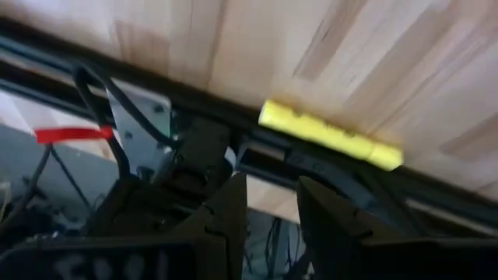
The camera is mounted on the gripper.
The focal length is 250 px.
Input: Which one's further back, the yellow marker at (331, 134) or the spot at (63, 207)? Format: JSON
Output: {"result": "spot at (63, 207)"}
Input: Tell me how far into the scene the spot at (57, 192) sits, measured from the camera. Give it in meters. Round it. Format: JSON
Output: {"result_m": 3.43}
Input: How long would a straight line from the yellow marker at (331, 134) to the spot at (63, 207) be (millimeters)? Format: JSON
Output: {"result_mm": 4509}
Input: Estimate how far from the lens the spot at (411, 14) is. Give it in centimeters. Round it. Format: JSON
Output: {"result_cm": 13}
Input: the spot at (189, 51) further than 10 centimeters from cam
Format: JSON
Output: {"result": true}
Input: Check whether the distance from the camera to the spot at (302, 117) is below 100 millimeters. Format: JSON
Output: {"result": false}
